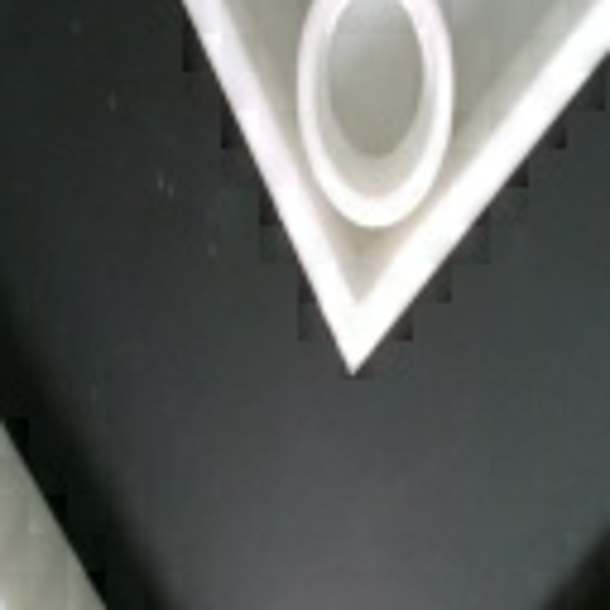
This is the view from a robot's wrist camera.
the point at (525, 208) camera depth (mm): 187
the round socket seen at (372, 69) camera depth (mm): 182
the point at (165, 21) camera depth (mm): 185
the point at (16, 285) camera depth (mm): 197
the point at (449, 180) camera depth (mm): 159
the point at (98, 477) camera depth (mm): 203
